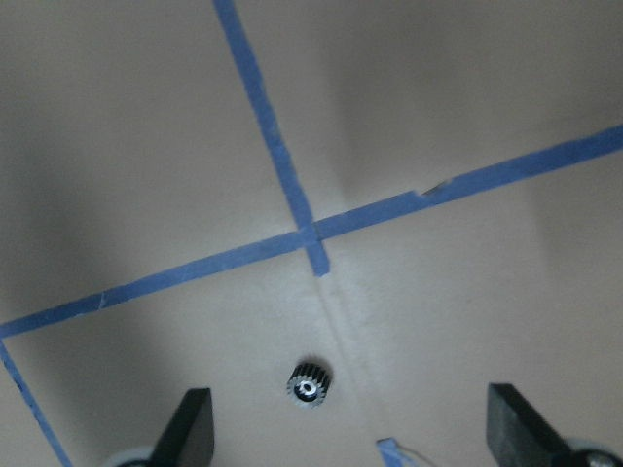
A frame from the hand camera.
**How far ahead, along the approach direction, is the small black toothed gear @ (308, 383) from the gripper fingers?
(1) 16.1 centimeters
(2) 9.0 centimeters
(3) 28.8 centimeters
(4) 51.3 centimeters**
2

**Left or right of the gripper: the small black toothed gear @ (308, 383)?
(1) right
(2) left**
2

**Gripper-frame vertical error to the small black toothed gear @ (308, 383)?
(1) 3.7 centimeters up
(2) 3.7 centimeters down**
2

